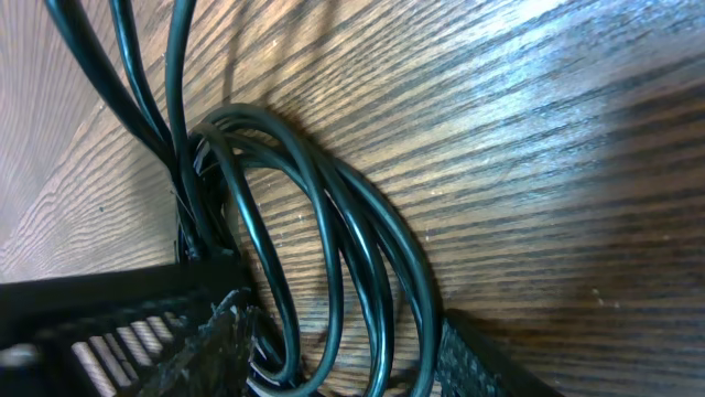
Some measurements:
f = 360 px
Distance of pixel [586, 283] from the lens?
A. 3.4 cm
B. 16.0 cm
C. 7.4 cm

C

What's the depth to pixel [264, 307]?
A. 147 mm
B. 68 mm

A

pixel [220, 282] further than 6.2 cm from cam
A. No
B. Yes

B

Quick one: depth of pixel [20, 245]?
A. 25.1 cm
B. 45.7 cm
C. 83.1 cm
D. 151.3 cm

B

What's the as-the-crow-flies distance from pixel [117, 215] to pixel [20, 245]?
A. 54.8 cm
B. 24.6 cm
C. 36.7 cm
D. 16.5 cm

C

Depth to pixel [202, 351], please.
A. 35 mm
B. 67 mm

B

